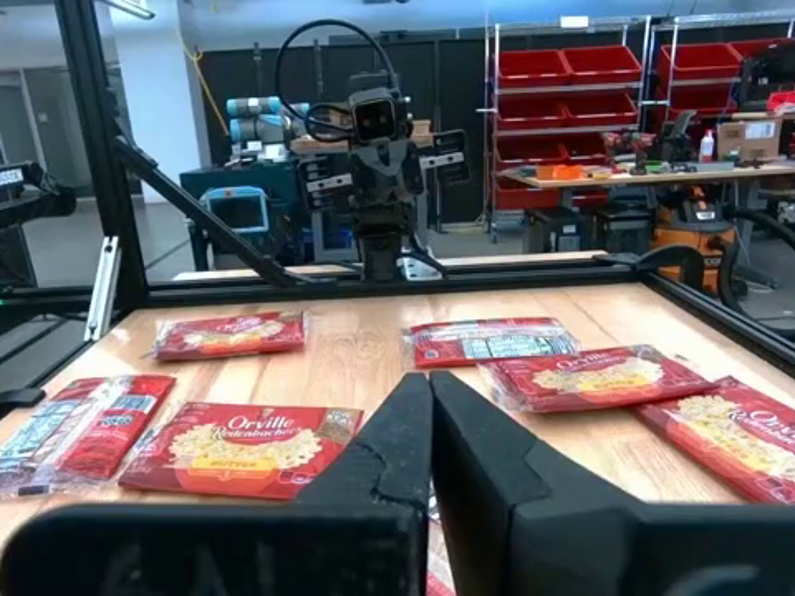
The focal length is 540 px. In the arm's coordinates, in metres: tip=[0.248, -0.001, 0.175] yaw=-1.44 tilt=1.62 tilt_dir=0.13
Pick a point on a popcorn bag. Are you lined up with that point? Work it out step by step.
Popcorn bag: at (775, 454)
Going straight down, the gripper lands: below the picture
Gap right in the picture ≈ 0.246 m
Gap up in the picture ≈ 0.206 m
Picture right, in the arm's axes = (cos(yaw), sin(yaw)) = (cos(-1.44), sin(-1.44)) = (0.130, -0.991)
Picture up, in the arm's axes = (-sin(yaw), cos(yaw)) = (0.991, 0.130)
Move = gap right × picture right + gap up × picture up = 0.246 × (0.130, -0.991) + 0.206 × (0.991, 0.130) = (0.236, -0.217) m
New position = tip + move = (0.248, -0.001) + (0.236, -0.217) = (0.484, -0.218) m
Length of the move = √(0.236² + (-0.217)²) = 0.321 m
Lined up (within 0.02 m)? 0.321 ≥ 0.02, so no
